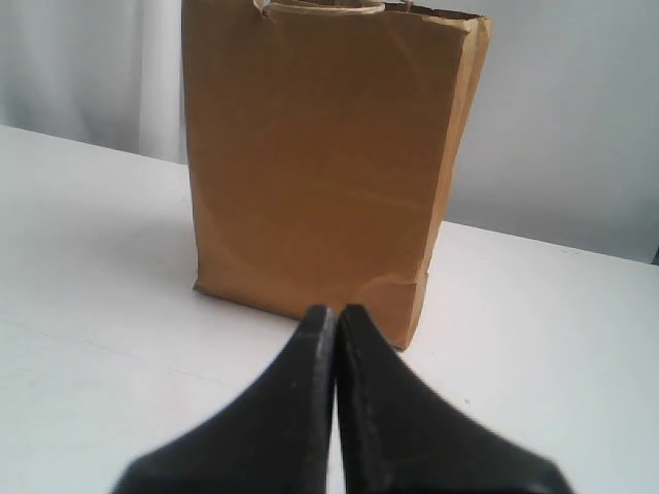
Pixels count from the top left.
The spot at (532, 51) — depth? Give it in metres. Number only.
0.657
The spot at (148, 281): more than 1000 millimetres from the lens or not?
No
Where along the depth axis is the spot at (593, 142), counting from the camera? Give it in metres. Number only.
0.684
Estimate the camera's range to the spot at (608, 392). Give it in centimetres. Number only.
43.3
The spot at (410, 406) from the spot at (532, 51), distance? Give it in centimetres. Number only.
68.1
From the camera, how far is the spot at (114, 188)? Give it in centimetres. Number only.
68.6
